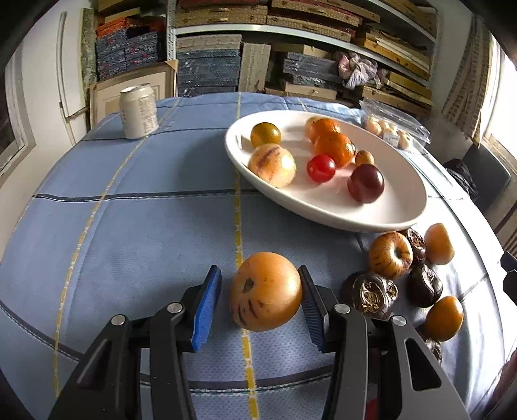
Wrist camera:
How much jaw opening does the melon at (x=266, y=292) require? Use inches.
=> around 1.5 in
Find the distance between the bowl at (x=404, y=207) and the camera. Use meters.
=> around 0.183 m
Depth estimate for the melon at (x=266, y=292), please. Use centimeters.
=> around 9.3 cm
